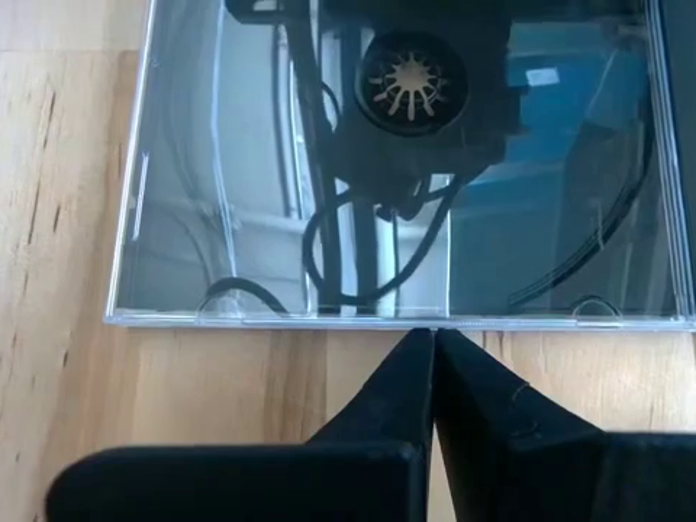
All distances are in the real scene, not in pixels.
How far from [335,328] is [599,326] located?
55 millimetres

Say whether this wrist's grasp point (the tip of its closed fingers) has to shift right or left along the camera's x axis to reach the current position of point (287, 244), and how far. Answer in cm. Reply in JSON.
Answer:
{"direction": "left", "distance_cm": 3.1}

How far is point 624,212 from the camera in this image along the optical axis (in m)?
0.100

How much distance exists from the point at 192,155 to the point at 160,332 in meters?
0.040

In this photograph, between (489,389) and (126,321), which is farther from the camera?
(126,321)

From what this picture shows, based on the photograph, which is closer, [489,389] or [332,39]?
[489,389]

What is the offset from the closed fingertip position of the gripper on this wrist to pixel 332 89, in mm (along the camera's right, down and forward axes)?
(-22, -59, 2)

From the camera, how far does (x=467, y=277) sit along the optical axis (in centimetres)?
10.0

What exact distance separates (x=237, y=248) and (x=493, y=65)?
0.072m

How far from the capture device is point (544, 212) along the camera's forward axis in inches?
3.98

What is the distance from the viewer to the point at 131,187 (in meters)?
0.108

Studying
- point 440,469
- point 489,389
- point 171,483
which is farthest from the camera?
point 440,469

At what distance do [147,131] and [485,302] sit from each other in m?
0.085

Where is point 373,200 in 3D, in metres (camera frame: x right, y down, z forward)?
(0.006, -0.013, 0.104)

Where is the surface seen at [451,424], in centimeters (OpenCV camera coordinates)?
(1.8, 2.8, 8.1)

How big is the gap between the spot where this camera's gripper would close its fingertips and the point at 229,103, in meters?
0.072

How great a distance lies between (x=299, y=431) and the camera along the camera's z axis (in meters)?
0.096

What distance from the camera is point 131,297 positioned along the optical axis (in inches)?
4.02

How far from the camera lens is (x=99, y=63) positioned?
0.114 m

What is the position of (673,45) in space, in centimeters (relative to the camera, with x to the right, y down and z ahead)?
(7.8, -5.1, 10.7)

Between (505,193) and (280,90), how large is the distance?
5.7cm

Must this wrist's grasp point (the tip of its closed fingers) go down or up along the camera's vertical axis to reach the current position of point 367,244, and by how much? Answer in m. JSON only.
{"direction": "up", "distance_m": 0.023}

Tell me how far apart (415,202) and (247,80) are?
49 millimetres

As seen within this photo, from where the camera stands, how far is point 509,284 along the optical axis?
0.098 metres

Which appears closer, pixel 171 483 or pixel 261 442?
pixel 171 483

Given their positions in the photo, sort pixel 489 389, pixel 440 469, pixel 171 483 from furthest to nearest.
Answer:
pixel 440 469 → pixel 489 389 → pixel 171 483

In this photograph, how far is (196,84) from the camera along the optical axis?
11.2cm
